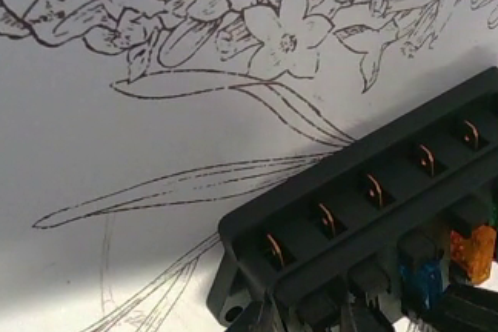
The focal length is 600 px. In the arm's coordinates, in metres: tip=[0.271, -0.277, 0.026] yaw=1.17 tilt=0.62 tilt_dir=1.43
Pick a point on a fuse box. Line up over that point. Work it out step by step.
Fuse box: at (343, 215)
Spot straight below the gripper: (287, 312)
Offset right in the picture ~ 0.021 m
Offset up in the picture ~ 0.018 m
Picture right, in the arm's axes = (cos(yaw), sin(yaw)) = (cos(1.17), sin(1.17)) = (0.390, 0.921)
Picture up, in the arm's axes = (-sin(yaw), cos(yaw)) = (-0.921, 0.390)
Move = offset right * picture right + offset up * picture up = 0.021 * (0.390, 0.921) + 0.018 * (-0.921, 0.390) = (-0.008, 0.026) m
Goal = tip + move = (0.271, -0.277) + (-0.008, 0.026) = (0.263, -0.251) m
Length of the move = sqrt((-0.008)**2 + 0.026**2) = 0.027 m
Already lined up (within 0.02 m)? 0.027 >= 0.02, so no
